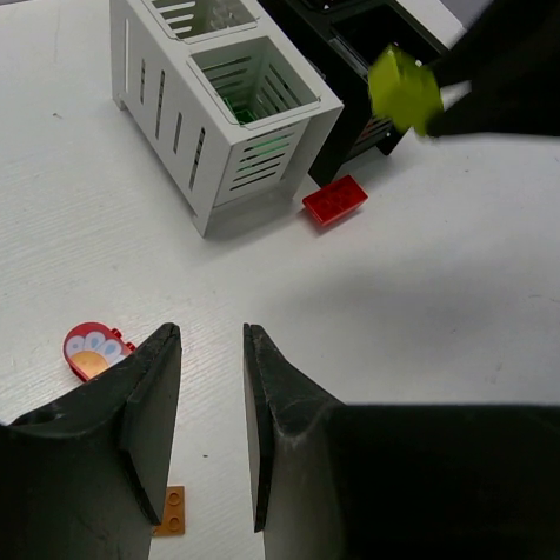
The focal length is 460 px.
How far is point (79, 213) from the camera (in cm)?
42.1
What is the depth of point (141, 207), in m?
0.436
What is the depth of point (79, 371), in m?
0.333
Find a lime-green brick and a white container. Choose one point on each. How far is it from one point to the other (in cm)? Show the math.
Lime-green brick: at (405, 92), depth ≈ 25.5 cm
White container: at (191, 54), depth ≈ 34.7 cm
Difference in the image plane ≈ 14.3 cm
Depth difference = 34.7 - 25.5 = 9.2 cm
Distance = √(difference in the image plane² + depth difference²) = √(14.3² + 9.2²) = 17.0 cm
